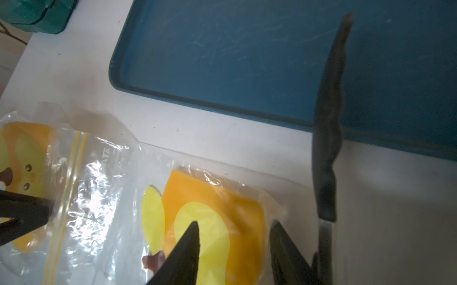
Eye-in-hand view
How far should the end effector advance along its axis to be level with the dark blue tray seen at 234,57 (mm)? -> 92 mm from the fingertips.
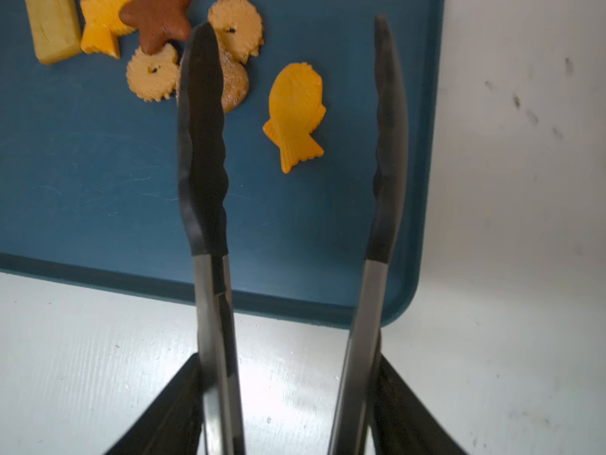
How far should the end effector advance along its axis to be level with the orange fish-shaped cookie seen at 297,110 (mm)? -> 117 mm from the fingertips.
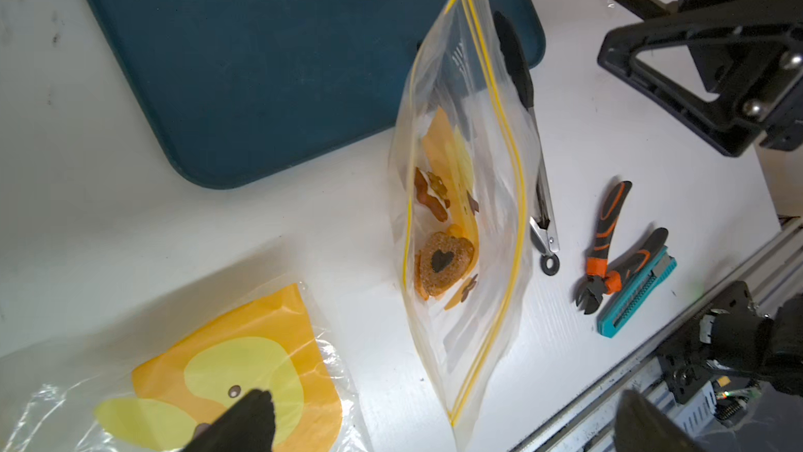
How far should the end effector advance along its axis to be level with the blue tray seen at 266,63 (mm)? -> 242 mm from the fingertips.
